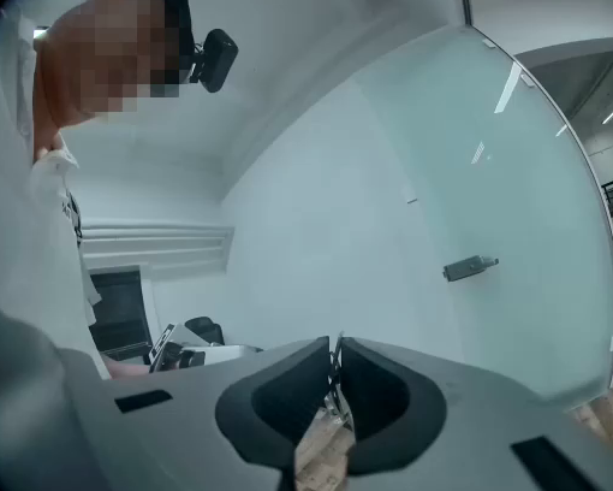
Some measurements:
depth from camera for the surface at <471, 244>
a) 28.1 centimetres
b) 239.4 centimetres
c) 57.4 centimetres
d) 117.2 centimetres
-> c) 57.4 centimetres
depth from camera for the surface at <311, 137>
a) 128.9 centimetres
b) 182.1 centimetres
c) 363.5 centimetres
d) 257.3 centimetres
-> a) 128.9 centimetres
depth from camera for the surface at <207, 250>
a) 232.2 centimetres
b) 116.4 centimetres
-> a) 232.2 centimetres
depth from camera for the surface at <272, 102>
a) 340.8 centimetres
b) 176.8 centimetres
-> b) 176.8 centimetres
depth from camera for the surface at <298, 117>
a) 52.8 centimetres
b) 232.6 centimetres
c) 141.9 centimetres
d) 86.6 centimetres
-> c) 141.9 centimetres
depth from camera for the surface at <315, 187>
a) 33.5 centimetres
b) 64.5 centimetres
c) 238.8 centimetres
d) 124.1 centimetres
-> d) 124.1 centimetres
